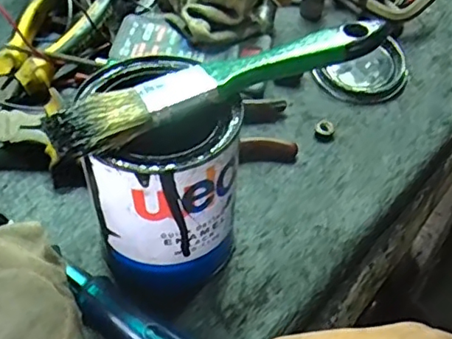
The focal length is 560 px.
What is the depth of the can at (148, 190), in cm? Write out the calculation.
Opposite edges: (159, 56), (159, 295)
Actual size across the line of sight: about 13.3 cm
Size in pixels = 295 - 56 = 239 px
Distance from the camera = focal length * actual size / size in pixels = 560 * 13.3 / 239 = 31.2 cm
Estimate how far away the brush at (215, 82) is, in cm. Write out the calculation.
Opposite edges: (44, 133), (385, 38)
Actual size across the line of sight: about 17.3 cm
Size in pixels = sqrt((385 - 44)^2 + (133 - 38)^2) = 354 px
Distance from the camera = focal length * actual size / size in pixels = 560 * 17.3 / 354 = 27.4 cm
